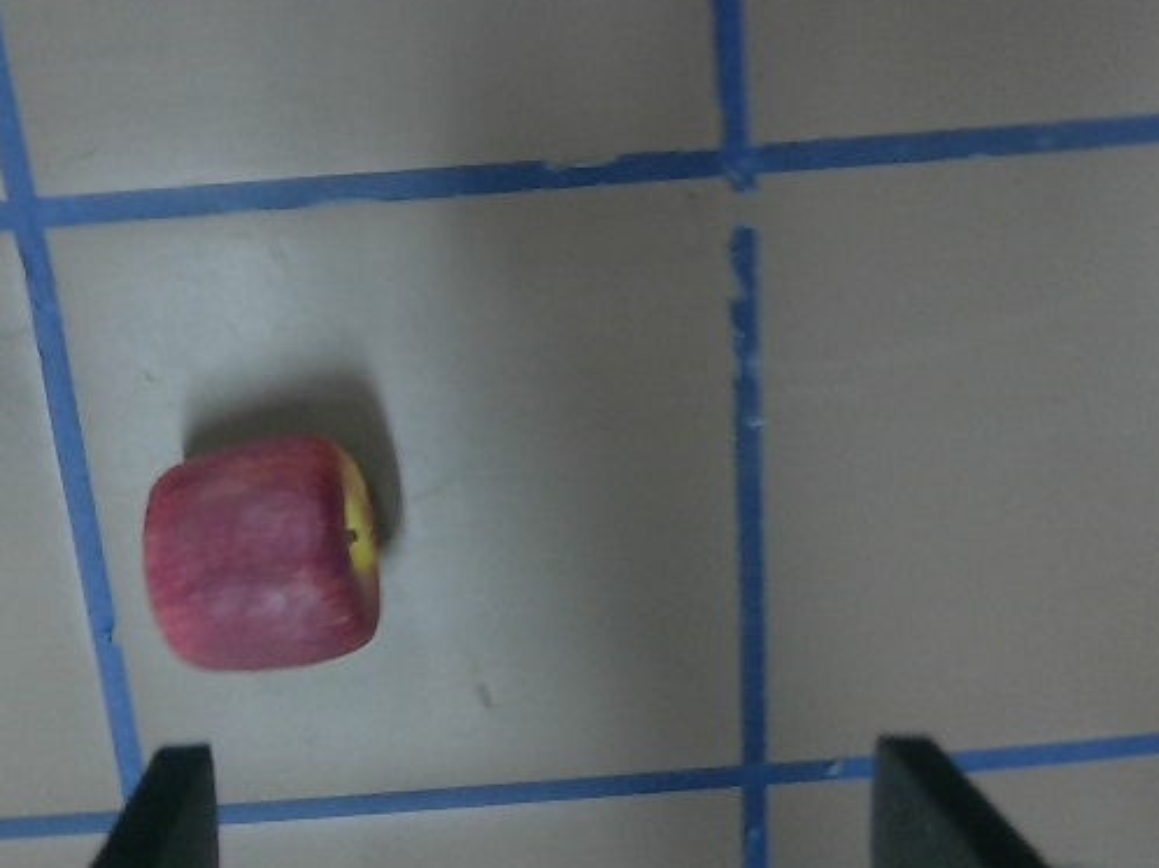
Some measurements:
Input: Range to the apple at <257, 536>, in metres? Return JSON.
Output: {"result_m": 0.328}
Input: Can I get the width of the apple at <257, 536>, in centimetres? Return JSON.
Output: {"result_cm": 7.2}
